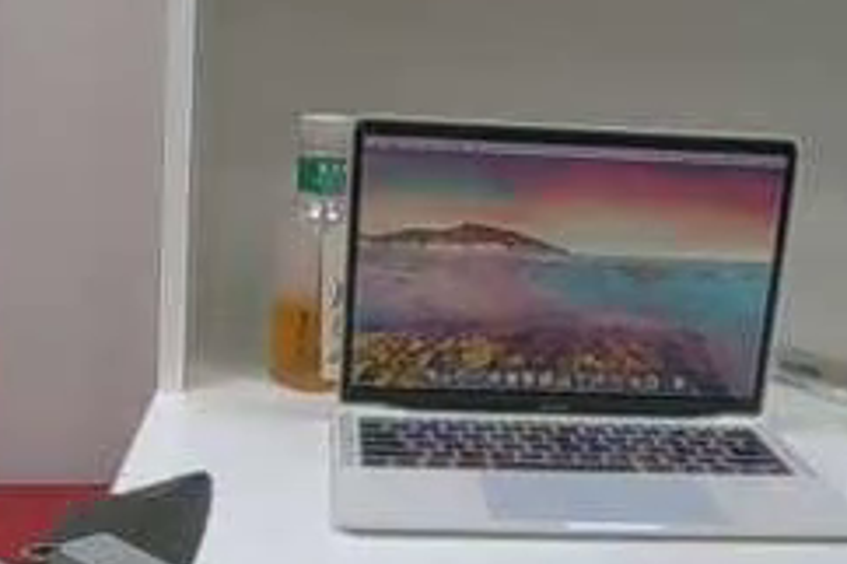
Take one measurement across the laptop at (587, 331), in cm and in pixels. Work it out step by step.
Physical size ≈ 28.3 cm
Opposite edges: (348, 325), (771, 336)
Size in the image = √((771 − 348)² + (336 − 325)²) = 423 px
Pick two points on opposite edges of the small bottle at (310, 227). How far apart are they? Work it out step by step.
Physical size ≈ 19.4 cm
Opposite edges: (305, 390), (315, 117)
Size in the image = √((315 − 305)² + (390 − 117)²) = 273 px
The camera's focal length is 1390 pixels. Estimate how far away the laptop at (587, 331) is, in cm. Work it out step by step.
Depth = focal length × physical size / size in the image = 1390 × 28.3 / 423 = 93.0 cm
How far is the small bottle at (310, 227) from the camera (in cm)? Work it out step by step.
Depth = focal length × physical size / size in the image = 1390 × 19.4 / 273 = 98.8 cm
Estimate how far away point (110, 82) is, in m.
1.167
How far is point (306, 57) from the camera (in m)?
1.170
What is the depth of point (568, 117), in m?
1.197
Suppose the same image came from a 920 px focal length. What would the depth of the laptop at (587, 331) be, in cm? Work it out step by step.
Depth = focal length × physical size / size in the image = 920 × 28.3 / 423 = 61.6 cm
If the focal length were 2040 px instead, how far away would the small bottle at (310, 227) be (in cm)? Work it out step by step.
Depth = focal length × physical size / size in the image = 2040 × 19.4 / 273 = 145.0 cm
